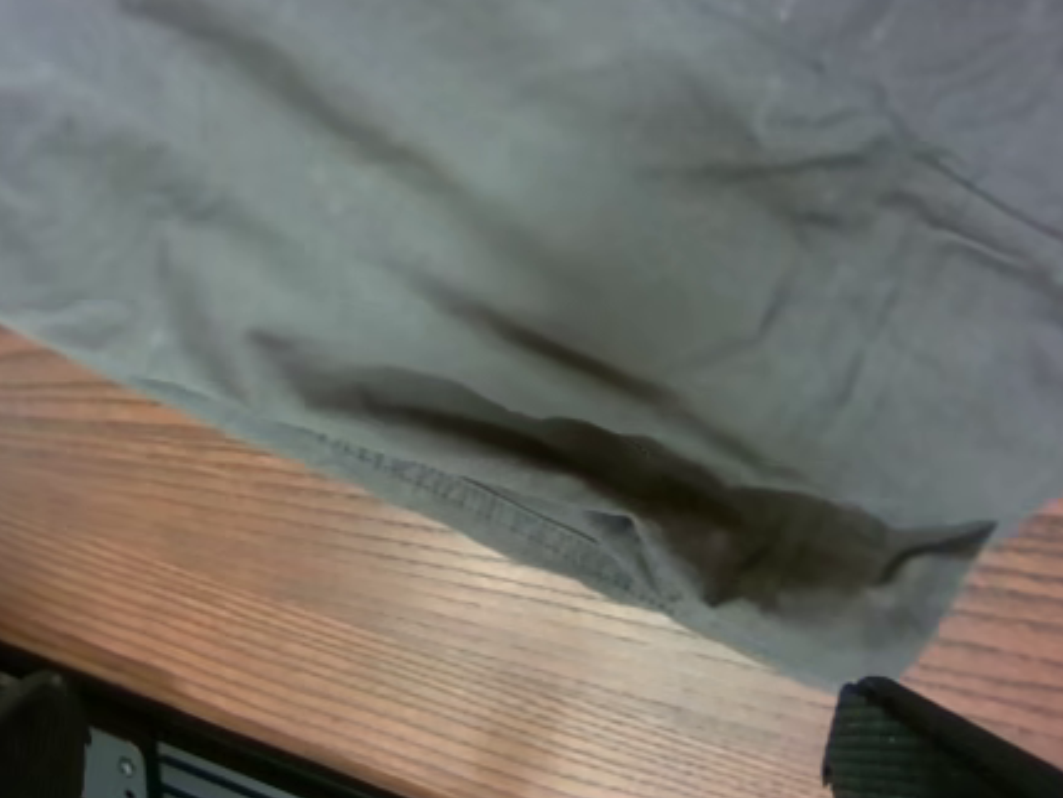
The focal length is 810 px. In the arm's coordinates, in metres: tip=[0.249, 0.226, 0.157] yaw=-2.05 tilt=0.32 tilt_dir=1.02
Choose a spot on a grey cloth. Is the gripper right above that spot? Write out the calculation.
Grey cloth: at (714, 276)
Where the gripper would land: (634, 331)
Offset right in the picture ≈ 0.021 m
Offset up in the picture ≈ 0.019 m
Picture right, in the arm's axes = (cos(yaw), sin(yaw)) = (cos(-2.05), sin(-2.05)) = (-0.461, -0.887)
Picture up, in the arm's axes = (-sin(yaw), cos(yaw)) = (0.887, -0.461)
Move = offset right × picture right + offset up × picture up = 0.021 × (-0.461, -0.887) + 0.019 × (0.887, -0.461) = (0.007, -0.027) m
Goal = tip + move = (0.249, 0.226) + (0.007, -0.027) = (0.256, 0.199) m
Length of the move = √(0.007² + (-0.027)²) = 0.028 m
Lined up (within 0.02 m)? 0.028 ≥ 0.02, so no
